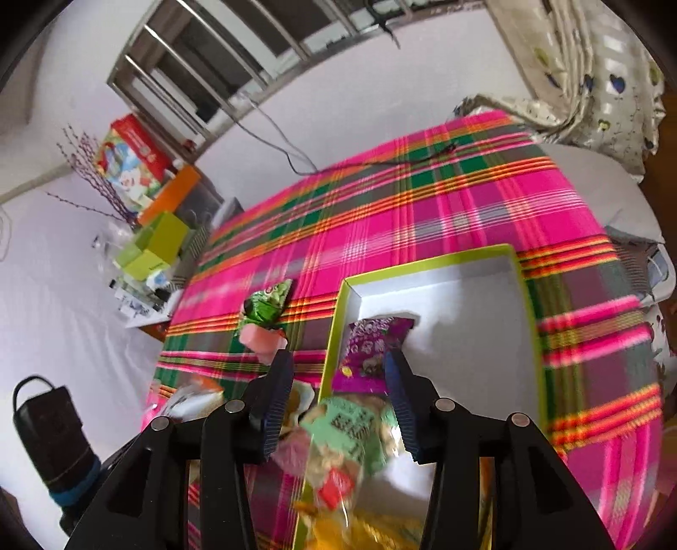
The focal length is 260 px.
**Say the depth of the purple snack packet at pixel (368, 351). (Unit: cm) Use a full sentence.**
Looking through the camera, the purple snack packet at pixel (368, 351) is about 18.0 centimetres away.

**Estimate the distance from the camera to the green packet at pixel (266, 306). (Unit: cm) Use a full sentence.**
The estimated depth of the green packet at pixel (266, 306) from the camera is 29.5 centimetres.

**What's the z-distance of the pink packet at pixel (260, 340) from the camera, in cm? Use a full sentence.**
The pink packet at pixel (260, 340) lies at roughly 26.8 centimetres from the camera.

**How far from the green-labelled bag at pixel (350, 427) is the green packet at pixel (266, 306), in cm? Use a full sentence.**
The 3D distance between the green packet at pixel (266, 306) and the green-labelled bag at pixel (350, 427) comes to 18.9 centimetres.

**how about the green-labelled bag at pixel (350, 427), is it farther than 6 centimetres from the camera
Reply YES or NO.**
YES

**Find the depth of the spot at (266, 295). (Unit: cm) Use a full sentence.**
The distance from the camera to the spot at (266, 295) is 30.9 centimetres.

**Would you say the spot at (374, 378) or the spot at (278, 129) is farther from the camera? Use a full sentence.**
Looking at the spot at (374, 378) and the spot at (278, 129), the one further back is the spot at (278, 129).

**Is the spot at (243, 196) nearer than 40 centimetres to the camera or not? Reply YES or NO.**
NO

